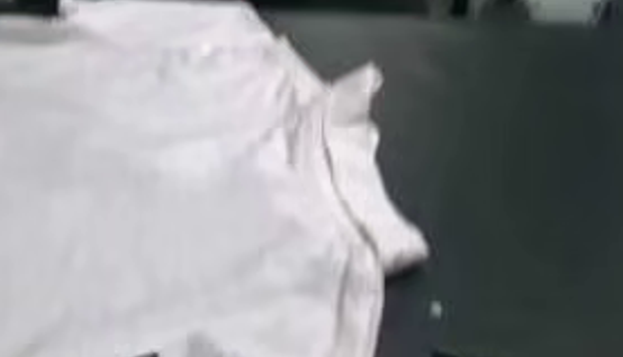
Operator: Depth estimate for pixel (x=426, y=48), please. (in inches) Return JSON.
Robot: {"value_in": 21.3}
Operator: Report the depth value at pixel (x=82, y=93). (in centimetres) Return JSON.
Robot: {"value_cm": 45.0}
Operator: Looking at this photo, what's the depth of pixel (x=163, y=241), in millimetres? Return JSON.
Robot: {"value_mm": 342}
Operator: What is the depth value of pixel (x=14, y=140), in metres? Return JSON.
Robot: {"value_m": 0.401}
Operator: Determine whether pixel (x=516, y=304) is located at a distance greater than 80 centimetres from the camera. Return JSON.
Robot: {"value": false}
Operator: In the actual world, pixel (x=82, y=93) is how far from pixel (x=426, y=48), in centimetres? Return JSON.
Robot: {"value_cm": 24.4}
